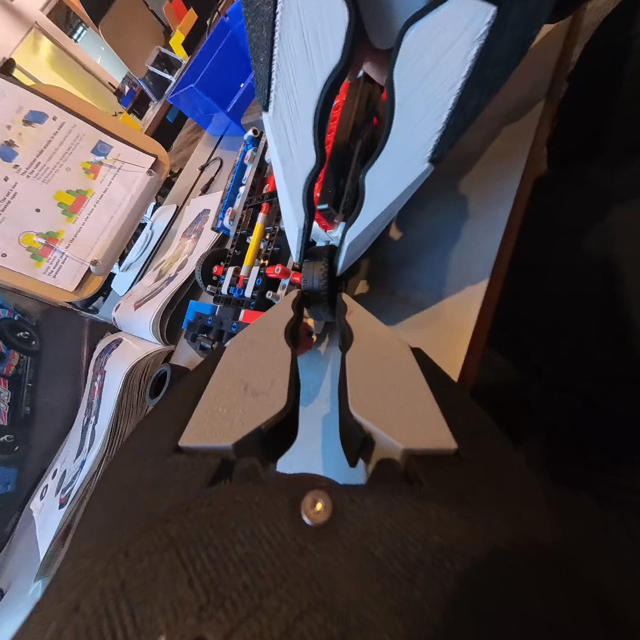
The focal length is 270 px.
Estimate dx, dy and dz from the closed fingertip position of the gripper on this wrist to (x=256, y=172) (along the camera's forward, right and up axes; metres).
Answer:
(0.060, -0.050, 0.101)

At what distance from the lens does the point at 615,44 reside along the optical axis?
0.210m

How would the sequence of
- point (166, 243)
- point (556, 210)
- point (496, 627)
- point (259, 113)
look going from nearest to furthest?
point (496, 627) → point (556, 210) → point (259, 113) → point (166, 243)

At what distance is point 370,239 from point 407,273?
54 mm

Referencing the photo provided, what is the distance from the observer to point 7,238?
0.418 meters

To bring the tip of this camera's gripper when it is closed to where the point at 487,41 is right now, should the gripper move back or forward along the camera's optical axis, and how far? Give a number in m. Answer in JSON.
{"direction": "back", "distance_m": 0.071}

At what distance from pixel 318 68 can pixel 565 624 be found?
14.5 centimetres

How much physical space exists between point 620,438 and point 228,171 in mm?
566

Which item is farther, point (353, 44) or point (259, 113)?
point (259, 113)

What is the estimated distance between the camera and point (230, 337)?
0.588ft

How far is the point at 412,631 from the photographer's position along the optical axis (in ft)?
0.123

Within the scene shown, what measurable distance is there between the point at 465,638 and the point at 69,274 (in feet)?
1.974

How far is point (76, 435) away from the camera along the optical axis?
1.206 ft

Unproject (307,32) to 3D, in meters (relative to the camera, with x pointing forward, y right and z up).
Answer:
(0.088, -0.004, 0.094)

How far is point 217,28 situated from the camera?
574mm

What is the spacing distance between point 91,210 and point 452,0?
585mm

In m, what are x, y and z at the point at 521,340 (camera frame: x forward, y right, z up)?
(0.208, 0.156, -0.016)

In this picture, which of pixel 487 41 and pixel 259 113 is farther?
pixel 259 113

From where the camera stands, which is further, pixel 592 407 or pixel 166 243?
pixel 166 243

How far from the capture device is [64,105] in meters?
0.465

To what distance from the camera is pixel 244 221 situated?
0.683 ft

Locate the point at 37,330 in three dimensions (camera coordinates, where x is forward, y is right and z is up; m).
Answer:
(0.371, -0.391, -0.015)

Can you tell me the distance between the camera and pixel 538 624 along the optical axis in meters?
0.038

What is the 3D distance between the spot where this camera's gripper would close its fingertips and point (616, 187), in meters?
0.235

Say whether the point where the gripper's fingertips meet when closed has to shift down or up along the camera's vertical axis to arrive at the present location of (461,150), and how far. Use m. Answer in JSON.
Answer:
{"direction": "up", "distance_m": 0.100}

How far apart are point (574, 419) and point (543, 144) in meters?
0.175

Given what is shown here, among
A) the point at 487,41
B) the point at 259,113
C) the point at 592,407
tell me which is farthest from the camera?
the point at 259,113
